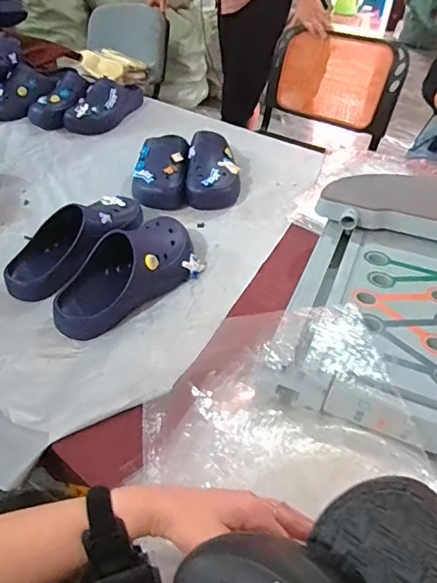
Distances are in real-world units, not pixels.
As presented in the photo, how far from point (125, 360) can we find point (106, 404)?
0.079 metres

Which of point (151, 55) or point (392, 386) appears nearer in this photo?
point (392, 386)

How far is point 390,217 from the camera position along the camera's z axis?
834 millimetres

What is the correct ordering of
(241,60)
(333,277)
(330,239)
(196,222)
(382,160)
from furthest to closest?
1. (241,60)
2. (382,160)
3. (196,222)
4. (330,239)
5. (333,277)

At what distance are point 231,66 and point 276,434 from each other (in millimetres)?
1994

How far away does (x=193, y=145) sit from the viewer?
1.045 meters

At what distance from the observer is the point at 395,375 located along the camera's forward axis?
1.923 feet

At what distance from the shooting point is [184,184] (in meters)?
0.981

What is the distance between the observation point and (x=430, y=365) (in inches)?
24.02

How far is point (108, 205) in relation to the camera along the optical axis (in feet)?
2.873

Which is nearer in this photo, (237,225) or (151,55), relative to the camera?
(237,225)

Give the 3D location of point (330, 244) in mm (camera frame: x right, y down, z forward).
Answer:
(185, -80, 819)

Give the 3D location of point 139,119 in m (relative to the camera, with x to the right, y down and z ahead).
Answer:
(-0.231, -0.497, 1.327)

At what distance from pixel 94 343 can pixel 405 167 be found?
3.039 feet

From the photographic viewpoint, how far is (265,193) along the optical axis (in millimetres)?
1075

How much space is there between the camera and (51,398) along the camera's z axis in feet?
2.030

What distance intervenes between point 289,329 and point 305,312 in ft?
0.145

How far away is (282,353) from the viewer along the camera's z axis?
23.80 inches

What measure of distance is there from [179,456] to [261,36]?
2.004 meters

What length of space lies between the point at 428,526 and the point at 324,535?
7.0 centimetres

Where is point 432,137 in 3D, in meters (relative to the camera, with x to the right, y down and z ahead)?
(0.595, -0.434, 1.406)

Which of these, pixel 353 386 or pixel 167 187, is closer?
pixel 353 386

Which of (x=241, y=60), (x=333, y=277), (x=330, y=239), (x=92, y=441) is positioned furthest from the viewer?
(x=241, y=60)
